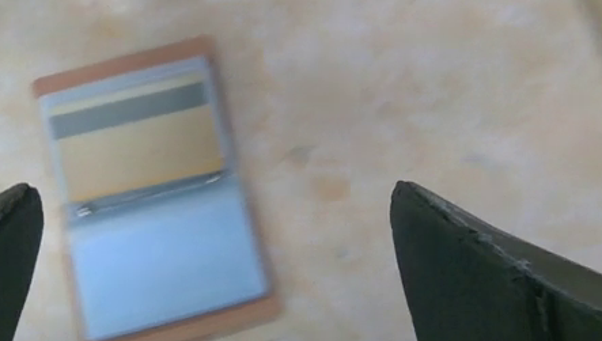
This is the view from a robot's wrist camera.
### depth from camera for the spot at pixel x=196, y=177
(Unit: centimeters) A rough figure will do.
32 centimeters

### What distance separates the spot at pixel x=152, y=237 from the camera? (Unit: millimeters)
306 millimeters

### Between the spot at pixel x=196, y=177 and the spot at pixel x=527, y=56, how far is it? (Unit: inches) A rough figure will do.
8 inches

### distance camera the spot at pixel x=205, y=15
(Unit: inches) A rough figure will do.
13 inches

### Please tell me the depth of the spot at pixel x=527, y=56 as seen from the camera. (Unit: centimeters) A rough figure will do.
35 centimeters

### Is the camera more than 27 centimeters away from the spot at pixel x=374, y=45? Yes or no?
yes

